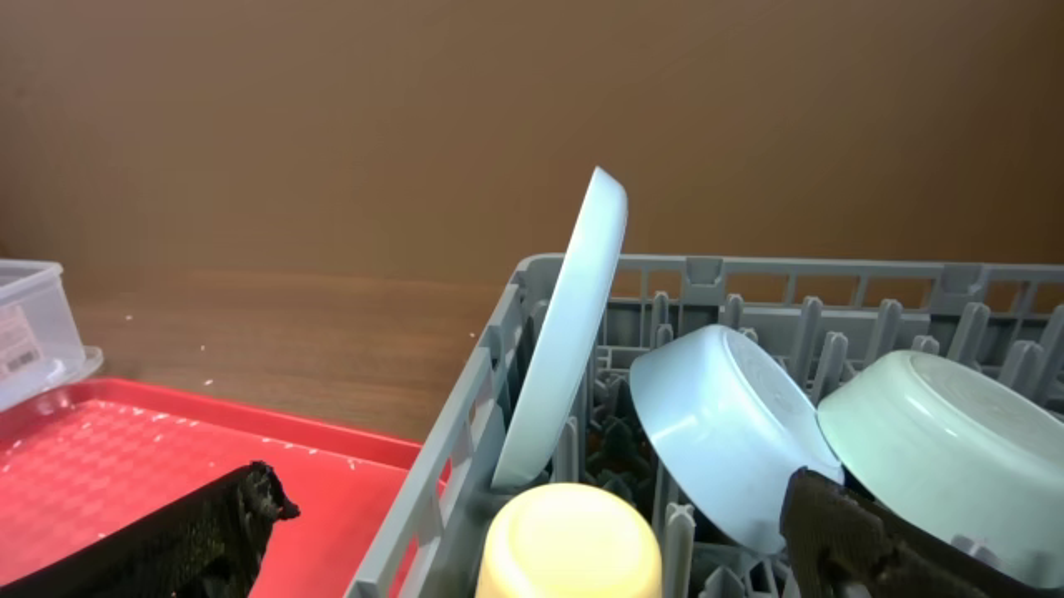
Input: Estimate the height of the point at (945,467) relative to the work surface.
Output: 93 mm
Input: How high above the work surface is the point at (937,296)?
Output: 76 mm
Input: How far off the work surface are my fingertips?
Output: 193 mm
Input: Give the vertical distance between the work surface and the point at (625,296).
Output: 67 mm
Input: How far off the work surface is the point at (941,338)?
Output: 44 mm
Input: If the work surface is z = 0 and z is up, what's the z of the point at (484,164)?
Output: 145 mm
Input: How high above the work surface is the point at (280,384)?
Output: 0 mm
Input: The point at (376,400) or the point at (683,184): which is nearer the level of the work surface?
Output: The point at (376,400)
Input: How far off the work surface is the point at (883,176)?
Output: 134 mm
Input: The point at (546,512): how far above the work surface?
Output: 119 mm
